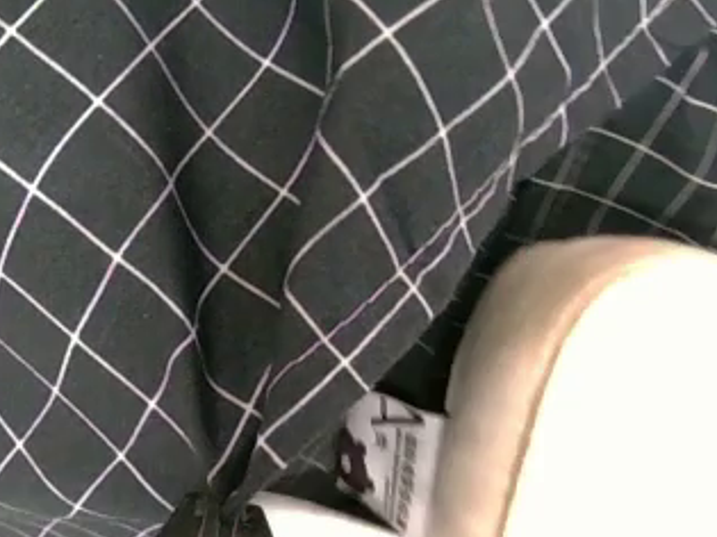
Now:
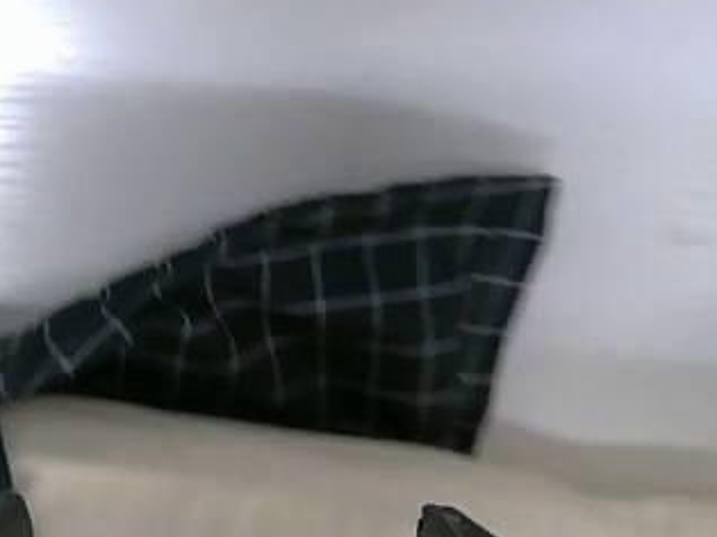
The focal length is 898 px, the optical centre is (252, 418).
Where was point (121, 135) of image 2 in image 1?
out of view
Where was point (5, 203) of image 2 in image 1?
out of view
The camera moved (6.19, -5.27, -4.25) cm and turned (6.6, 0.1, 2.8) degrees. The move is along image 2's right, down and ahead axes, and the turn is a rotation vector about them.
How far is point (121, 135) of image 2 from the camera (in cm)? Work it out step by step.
In image 1: out of view, so can't triangulate
Depth by eye ≈ 25.7 cm
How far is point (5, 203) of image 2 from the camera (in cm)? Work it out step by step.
In image 1: out of view, so can't triangulate
Depth by eye ≈ 25.9 cm
